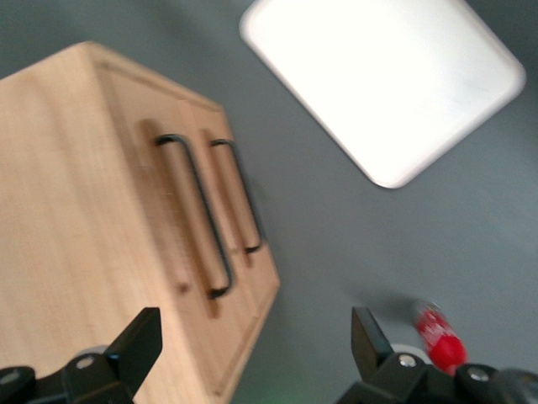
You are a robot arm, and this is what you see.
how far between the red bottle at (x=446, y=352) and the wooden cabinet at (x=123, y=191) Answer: approx 47.2 cm
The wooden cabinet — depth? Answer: I'd say 26.1 cm.
